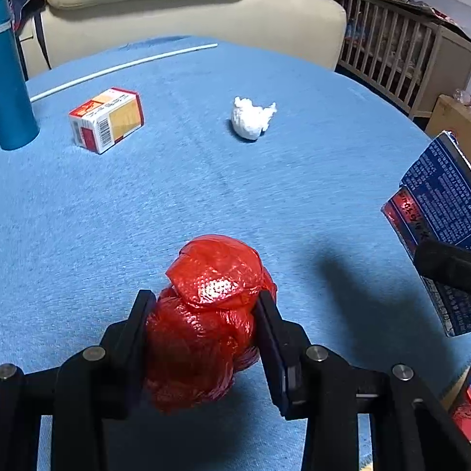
**Question:** Tell me the distance from the camera to the white tissue wad. Use cm.
**Answer:** about 33 cm

**Question:** In the real world, how wide is the red plastic bag (cm)?
**Answer:** about 4 cm

**Question:** So how far away from us is the small orange-and-white box in this picture (cm)?
**Answer:** about 31 cm

**Question:** distance camera the red plastic bag
Use cm.
**Answer:** about 10 cm

